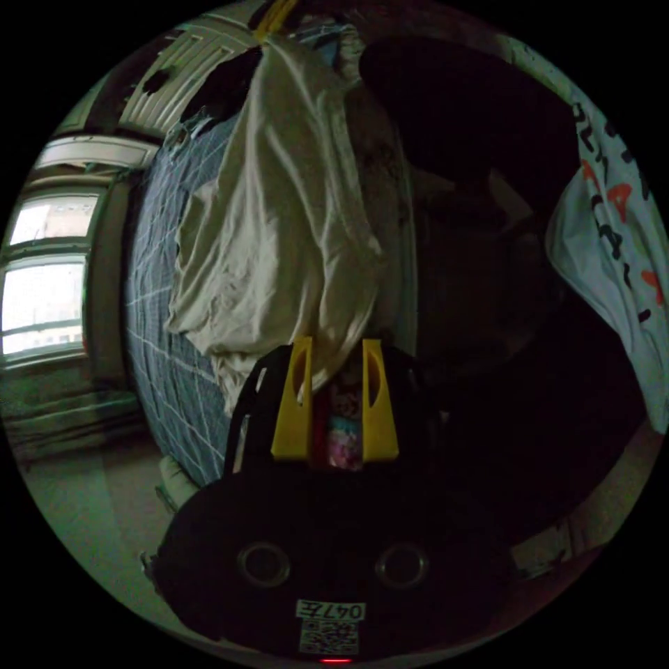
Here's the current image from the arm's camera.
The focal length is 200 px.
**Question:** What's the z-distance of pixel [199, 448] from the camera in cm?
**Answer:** Its depth is about 54.4 centimetres.

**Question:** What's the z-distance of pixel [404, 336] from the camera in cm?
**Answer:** Its depth is about 25.3 centimetres.

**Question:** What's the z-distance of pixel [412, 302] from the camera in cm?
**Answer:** Its depth is about 25.1 centimetres.

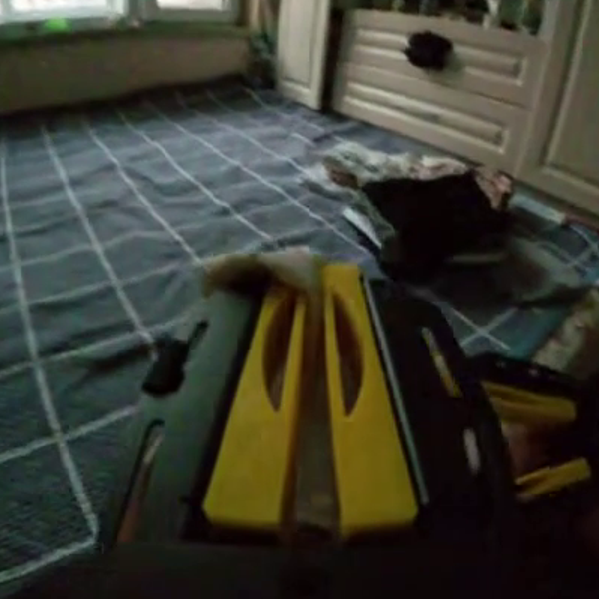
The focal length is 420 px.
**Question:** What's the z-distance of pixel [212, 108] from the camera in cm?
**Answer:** Its depth is about 233.9 centimetres.

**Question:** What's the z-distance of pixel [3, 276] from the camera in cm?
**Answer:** Its depth is about 94.0 centimetres.

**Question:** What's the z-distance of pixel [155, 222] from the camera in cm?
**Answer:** Its depth is about 126.2 centimetres.

